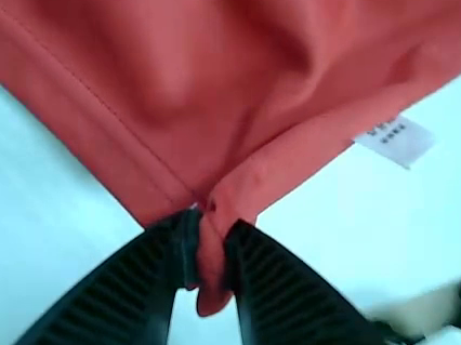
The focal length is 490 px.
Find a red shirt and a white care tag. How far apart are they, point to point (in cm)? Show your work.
Red shirt: pixel (245, 39), depth ~ 14.9 cm
White care tag: pixel (395, 138), depth ~ 17.6 cm
Difference in the image plane ~ 6.2 cm
Depth difference = 17.6 - 14.9 = 2.7 cm
Distance = sqrt(difference in the image plane**2 + depth difference**2) = sqrt(6.2**2 + 2.7**2) = 6.8 cm
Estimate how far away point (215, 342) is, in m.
0.22
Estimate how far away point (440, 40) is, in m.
0.16
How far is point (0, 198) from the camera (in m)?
0.17
